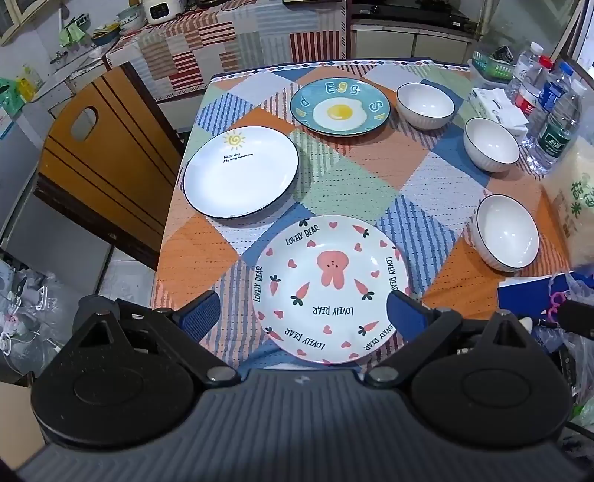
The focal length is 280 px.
(1) how far away is point column 207, row 272 from point column 379, row 277
Report lengths in cm.
Solution: 24.7 centimetres
(2) quick q: point column 207, row 272 under 70 centimetres from the cam?
Solution: yes
(3) Along the viewing direction, how far away is point column 186, row 94? Report lengths in cm.
Solution: 138.3 centimetres
(4) Work out how far point column 261, row 337 is from the camera's viewpoint. Report lengths in cm.
Solution: 33.8 centimetres
(5) Please identify which of point column 430, row 127 and point column 321, row 361 is nearest the camera.
Solution: point column 321, row 361
(6) I'd like the distance from the camera to point column 348, row 82. Report lengths in cm.
Solution: 54.4 centimetres
(7) Find out if point column 379, row 277 is farther than 20 centimetres from the camera
Solution: yes
